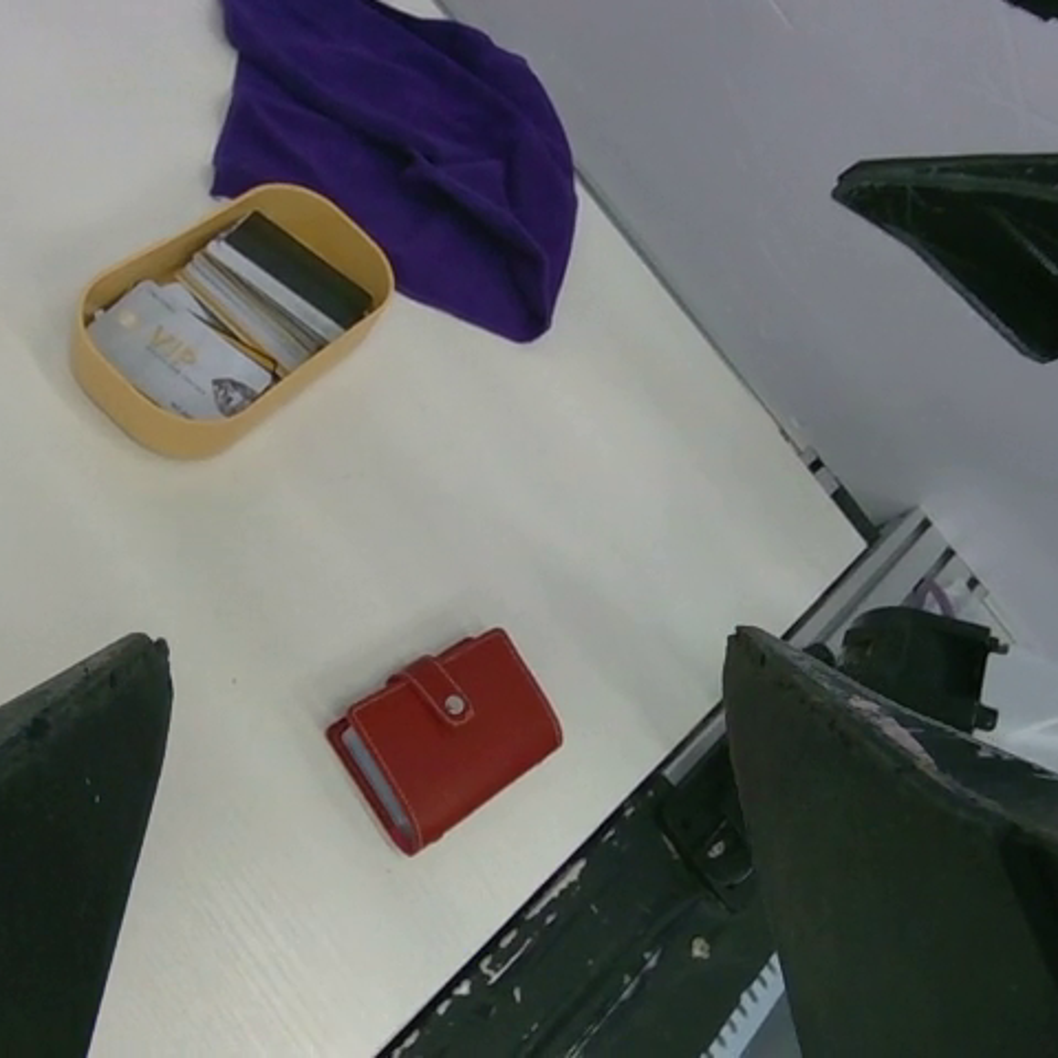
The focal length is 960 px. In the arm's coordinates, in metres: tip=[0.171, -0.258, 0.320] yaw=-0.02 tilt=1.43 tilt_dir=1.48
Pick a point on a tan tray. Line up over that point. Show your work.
Tan tray: at (190, 439)
Where the gripper would land: (127, 925)
Offset right in the image ≈ -0.009 m (as if seen from straight overhead; perspective puts the point's pixel right of the landing spot)
Offset up in the image ≈ 0.220 m
Image right, in the arm's axes = (cos(yaw), sin(yaw)) = (cos(-0.02), sin(-0.02)) = (1.000, -0.020)
Image up, in the arm's axes = (-sin(yaw), cos(yaw)) = (0.020, 1.000)
Move = offset right × image right + offset up × image up = -0.009 × (1.000, -0.020) + 0.220 × (0.020, 1.000) = (-0.005, 0.220) m
Goal = tip + move = (0.171, -0.258) + (-0.005, 0.220) = (0.166, -0.038) m
Distance to move = √((-0.005)² + 0.220²) = 0.220 m
Lined up to begin with (within 0.02 m)? 0.220 ≥ 0.02, so no
